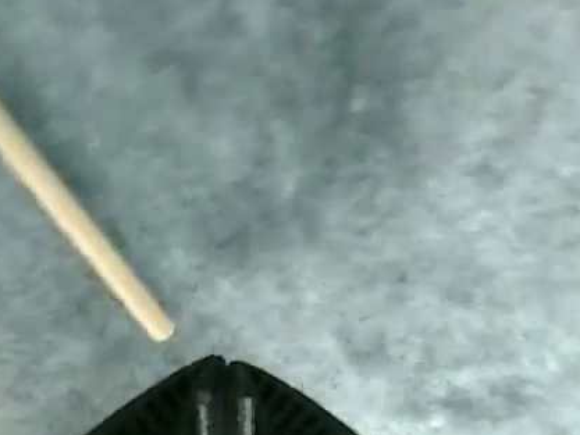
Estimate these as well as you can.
By my estimate, the surface at [110, 412] is fifteen centimetres from the camera.
The estimated distance from the surface at [96, 185] to the surface at [427, 250] is seven centimetres.
The surface at [427, 250] is at a depth of fourteen centimetres.
